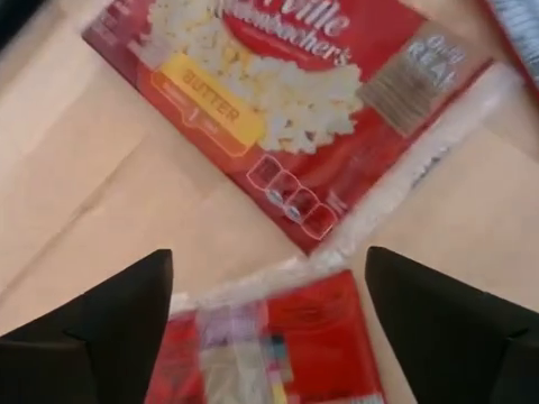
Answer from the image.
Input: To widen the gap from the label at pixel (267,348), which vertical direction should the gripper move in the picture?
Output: up
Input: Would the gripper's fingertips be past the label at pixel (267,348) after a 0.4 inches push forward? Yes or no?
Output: no
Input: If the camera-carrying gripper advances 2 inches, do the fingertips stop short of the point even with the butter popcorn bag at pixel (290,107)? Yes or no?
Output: yes
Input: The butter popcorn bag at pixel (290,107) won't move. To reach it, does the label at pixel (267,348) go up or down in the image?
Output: up
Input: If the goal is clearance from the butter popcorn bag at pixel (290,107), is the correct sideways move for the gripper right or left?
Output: left
